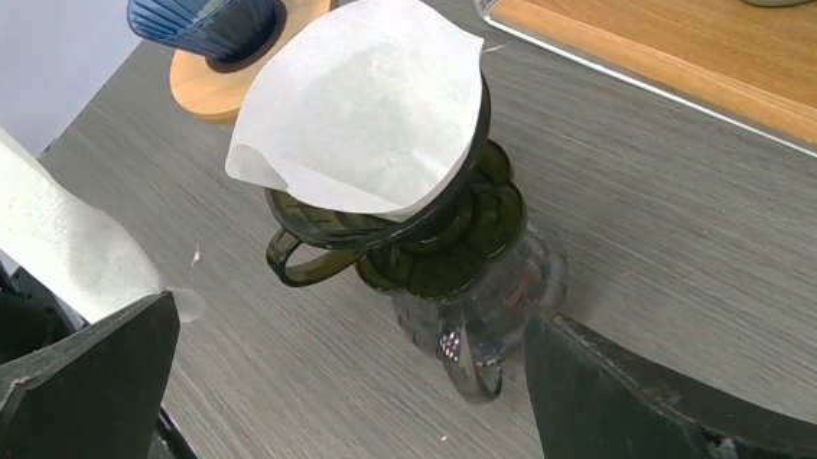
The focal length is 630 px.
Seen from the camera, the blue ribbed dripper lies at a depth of 36 cm.
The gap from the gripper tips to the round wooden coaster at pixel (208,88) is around 27 cm.
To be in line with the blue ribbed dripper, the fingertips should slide 9 cm to the left.
